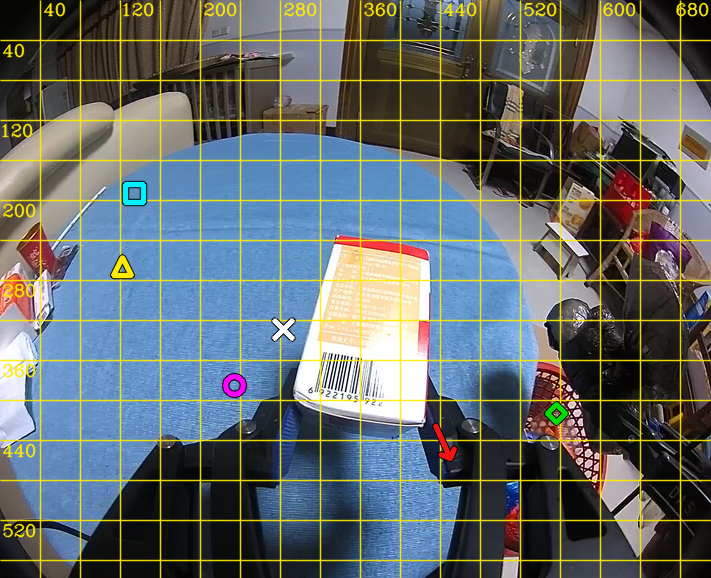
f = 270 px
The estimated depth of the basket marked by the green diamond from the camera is 0.300 meters.
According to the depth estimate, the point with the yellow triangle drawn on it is 0.258 meters from the camera.
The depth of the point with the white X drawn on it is 0.229 meters.
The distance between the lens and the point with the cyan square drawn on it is 0.380 meters.
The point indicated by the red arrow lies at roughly 0.065 meters from the camera.
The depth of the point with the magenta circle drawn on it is 0.192 meters.
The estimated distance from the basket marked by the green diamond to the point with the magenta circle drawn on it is 0.418 meters.
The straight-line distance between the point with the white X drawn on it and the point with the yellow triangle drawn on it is 0.253 meters.
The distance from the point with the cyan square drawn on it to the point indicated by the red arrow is 0.623 meters.
